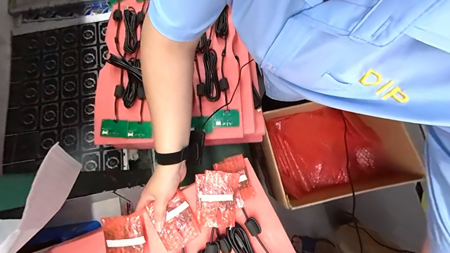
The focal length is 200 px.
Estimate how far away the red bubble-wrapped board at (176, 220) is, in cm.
38.3
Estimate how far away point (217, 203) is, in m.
0.388
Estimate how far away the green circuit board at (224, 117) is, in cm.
52.8
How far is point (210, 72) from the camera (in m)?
0.540
